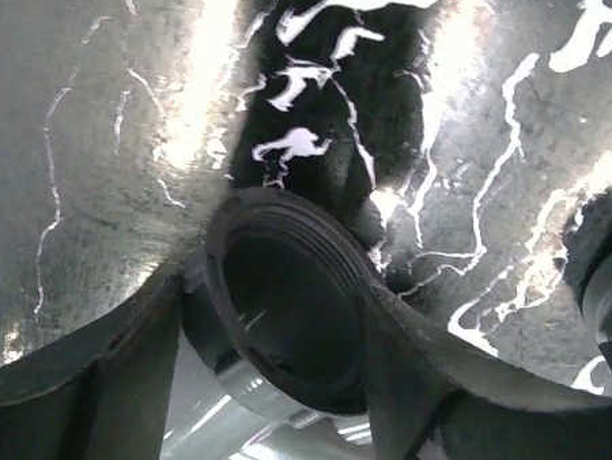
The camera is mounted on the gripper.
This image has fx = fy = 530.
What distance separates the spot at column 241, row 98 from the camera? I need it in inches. 6.1 in.
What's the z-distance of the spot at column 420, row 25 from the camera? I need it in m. 0.141 m.
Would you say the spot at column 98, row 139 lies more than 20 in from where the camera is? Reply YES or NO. NO.
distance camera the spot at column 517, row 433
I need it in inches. 2.1 in.
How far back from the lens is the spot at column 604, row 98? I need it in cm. 14.8 cm.
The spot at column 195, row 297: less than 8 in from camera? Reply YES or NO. YES.
